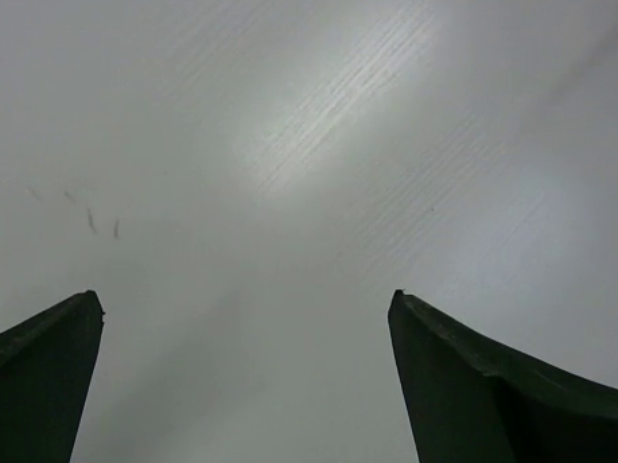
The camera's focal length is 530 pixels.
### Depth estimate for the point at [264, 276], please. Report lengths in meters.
approx. 0.358 m

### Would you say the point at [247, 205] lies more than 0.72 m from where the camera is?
no

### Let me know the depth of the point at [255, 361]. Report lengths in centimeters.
approx. 35.9 cm

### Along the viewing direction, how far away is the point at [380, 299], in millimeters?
approx. 374 mm

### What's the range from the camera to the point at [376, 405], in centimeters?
approx. 37.7 cm

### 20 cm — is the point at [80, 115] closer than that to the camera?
no

